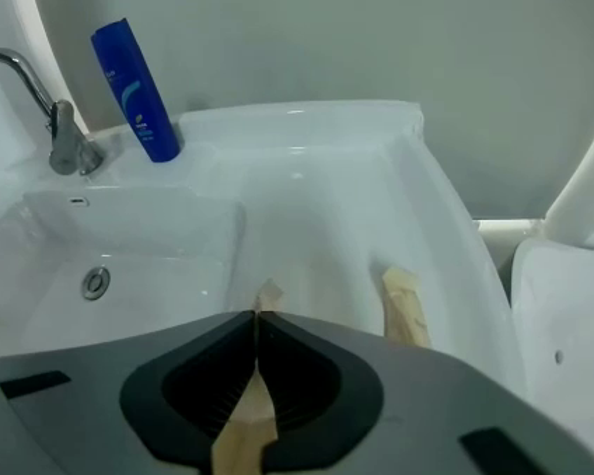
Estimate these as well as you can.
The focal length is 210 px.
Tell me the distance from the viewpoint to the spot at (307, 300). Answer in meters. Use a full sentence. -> Relative to the camera, the spot at (307, 300) sits at a depth of 0.162 meters.
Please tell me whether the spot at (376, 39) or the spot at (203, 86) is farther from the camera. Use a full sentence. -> Between the spot at (376, 39) and the spot at (203, 86), the object deeper in the scene is the spot at (203, 86).
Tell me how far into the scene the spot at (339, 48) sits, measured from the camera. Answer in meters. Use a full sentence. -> The scene depth at the spot at (339, 48) is 0.262 meters.
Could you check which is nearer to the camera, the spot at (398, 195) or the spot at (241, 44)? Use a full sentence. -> Comparing how far the spot at (398, 195) and the spot at (241, 44) are from the camera, the nearer is the spot at (398, 195).
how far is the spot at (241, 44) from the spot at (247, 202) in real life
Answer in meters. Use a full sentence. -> The spot at (241, 44) lies at a distance from the spot at (247, 202) of about 0.288 meters.
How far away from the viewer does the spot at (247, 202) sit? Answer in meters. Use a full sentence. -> The estimated depth of the spot at (247, 202) from the camera is 0.206 meters.
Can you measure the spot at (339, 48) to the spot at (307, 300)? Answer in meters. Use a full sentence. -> Taking depth into account, the spot at (339, 48) and the spot at (307, 300) are 0.368 meters apart.
